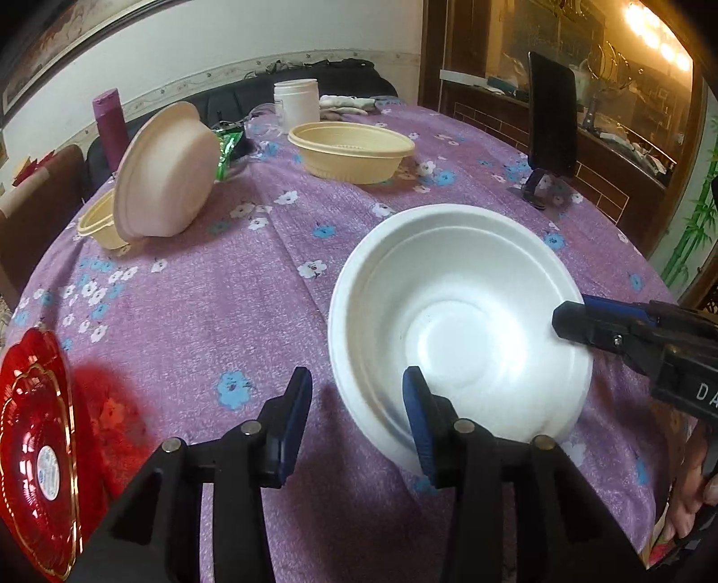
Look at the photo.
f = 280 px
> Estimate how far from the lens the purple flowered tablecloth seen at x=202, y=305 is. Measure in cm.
Around 17.6 cm.
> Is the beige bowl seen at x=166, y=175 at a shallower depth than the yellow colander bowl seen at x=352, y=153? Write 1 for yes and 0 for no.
1
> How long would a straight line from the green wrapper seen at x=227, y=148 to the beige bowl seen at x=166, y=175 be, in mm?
Around 172 mm.
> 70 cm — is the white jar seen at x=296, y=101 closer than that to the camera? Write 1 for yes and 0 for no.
1
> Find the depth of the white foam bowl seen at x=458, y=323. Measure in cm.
Around 14.7 cm.
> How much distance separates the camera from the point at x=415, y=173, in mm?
Around 315 mm.
